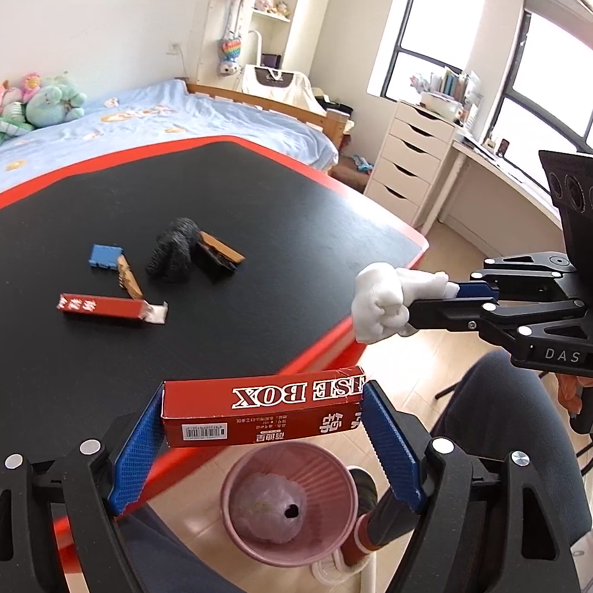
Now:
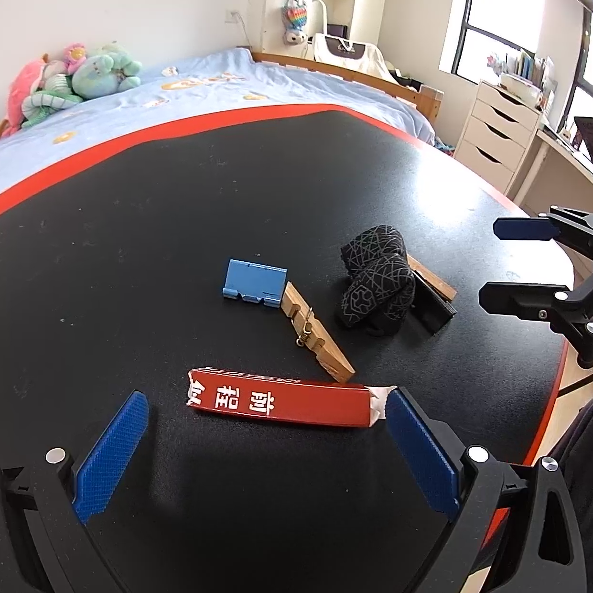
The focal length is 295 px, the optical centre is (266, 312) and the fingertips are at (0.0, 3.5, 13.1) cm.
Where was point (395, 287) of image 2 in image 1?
[167, 248]
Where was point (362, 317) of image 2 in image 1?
[156, 269]
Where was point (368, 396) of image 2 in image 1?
[141, 304]
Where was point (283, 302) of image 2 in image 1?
[117, 265]
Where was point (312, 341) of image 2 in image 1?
[125, 282]
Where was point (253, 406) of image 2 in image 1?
[86, 307]
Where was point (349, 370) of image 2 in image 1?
[140, 294]
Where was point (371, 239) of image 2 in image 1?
[169, 226]
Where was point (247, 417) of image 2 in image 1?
[84, 313]
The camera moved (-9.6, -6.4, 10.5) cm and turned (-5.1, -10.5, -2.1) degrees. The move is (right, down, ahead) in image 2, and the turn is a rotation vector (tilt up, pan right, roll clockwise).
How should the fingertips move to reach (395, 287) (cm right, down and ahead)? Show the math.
In image 1: (167, 248)
Lens distortion: too large to triangulate
Estimated depth ≈ 12.8 cm
Right of the camera ≈ 6.0 cm
Down from the camera ≈ -1.2 cm
Offset = (right, down, depth) − fingertips = (6.0, -1.2, 12.8) − (0.0, 3.5, 13.1) = (6.0, -4.7, -0.3) cm
Between the fingers? no
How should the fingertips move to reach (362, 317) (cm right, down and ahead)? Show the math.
In image 1: (156, 269)
Lens distortion: too large to triangulate
Estimated depth ≈ 14.5 cm
Right of the camera ≈ 4.9 cm
Down from the camera ≈ 0.3 cm
Offset = (right, down, depth) − fingertips = (4.9, 0.3, 14.5) − (0.0, 3.5, 13.1) = (4.9, -3.2, 1.4) cm
Between the fingers? no
